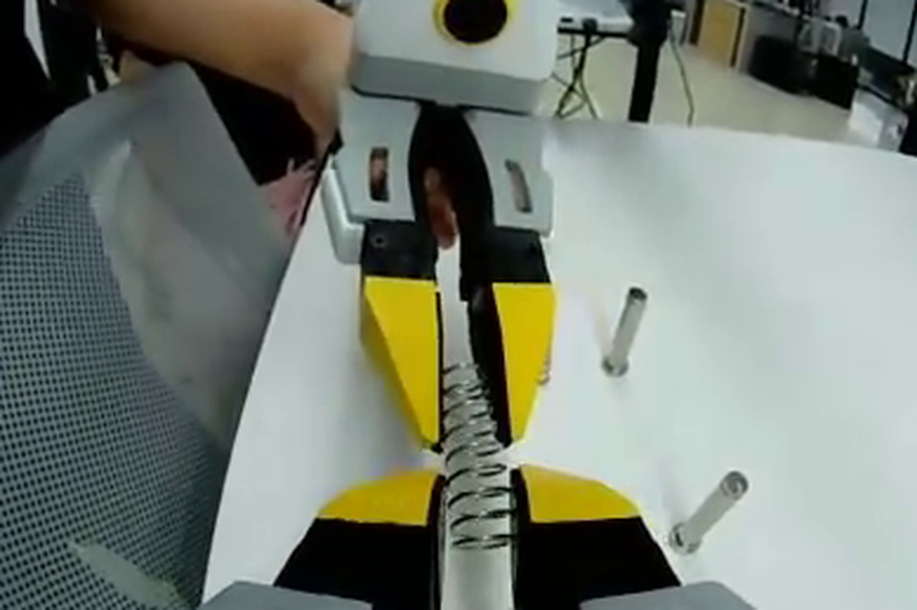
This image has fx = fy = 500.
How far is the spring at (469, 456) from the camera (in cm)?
12.7
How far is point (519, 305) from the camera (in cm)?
15.1
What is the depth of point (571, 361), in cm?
29.0
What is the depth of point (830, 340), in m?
0.30
